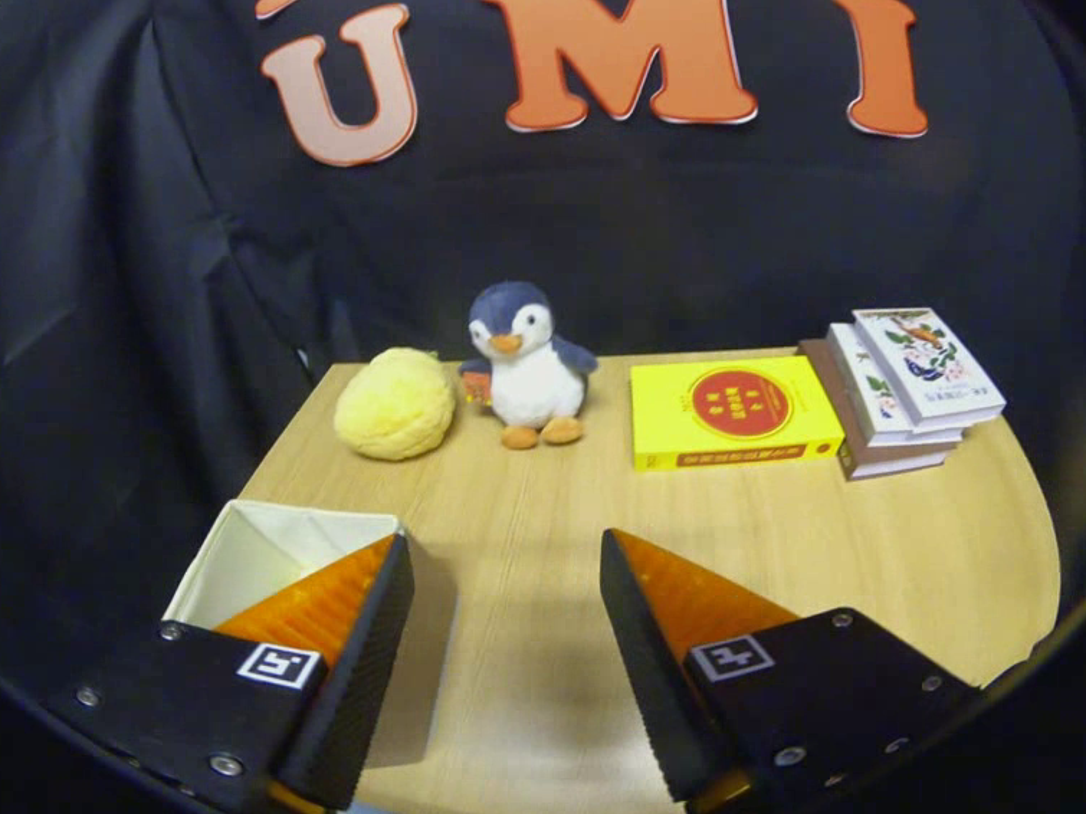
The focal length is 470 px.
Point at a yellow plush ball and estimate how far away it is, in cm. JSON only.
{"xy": [394, 404], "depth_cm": 56.1}
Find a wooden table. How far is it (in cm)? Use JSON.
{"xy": [558, 620], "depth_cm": 37.0}
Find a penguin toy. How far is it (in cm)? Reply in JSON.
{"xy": [525, 367], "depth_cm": 56.2}
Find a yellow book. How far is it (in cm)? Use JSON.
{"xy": [731, 412], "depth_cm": 51.6}
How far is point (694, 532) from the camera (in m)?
0.423
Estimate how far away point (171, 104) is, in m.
0.706
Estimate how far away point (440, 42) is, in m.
0.567
